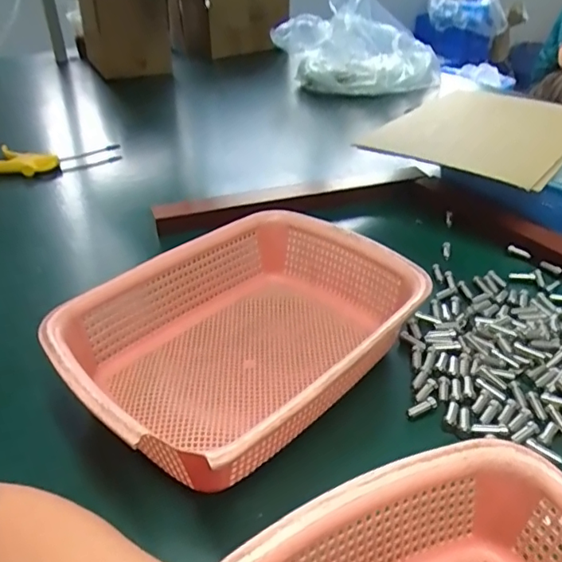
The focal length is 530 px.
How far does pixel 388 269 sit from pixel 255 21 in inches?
32.37

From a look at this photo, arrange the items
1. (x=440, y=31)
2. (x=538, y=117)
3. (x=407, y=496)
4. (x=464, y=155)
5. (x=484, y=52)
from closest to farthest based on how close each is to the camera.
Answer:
(x=407, y=496), (x=464, y=155), (x=538, y=117), (x=440, y=31), (x=484, y=52)

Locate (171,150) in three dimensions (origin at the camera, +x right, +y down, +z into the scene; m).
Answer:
(-0.250, -0.299, 1.201)

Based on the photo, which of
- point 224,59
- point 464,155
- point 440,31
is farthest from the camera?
point 440,31

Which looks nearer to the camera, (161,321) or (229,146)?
(161,321)

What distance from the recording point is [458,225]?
0.656m

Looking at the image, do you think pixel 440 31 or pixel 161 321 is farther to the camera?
pixel 440 31

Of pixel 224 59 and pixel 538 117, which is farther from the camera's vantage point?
pixel 224 59

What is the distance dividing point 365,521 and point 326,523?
2.6 centimetres

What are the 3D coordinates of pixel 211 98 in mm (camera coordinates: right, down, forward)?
(-144, -377, 1085)

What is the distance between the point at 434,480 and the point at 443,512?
0.030 m

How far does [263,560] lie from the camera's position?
0.264 metres

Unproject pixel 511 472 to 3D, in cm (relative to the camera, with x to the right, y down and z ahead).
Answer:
(13.0, 10.8, 29.8)

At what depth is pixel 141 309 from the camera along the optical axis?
1.590 feet

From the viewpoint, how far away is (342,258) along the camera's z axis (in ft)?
1.730

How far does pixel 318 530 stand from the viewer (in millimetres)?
277

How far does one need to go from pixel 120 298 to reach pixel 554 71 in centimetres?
203.3

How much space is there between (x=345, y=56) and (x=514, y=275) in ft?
2.168

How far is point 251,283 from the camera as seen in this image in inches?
22.13

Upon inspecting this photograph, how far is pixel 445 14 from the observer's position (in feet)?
6.827

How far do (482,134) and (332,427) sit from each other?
19.25 inches

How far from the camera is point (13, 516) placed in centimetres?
27.4

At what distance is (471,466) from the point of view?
30.0 cm
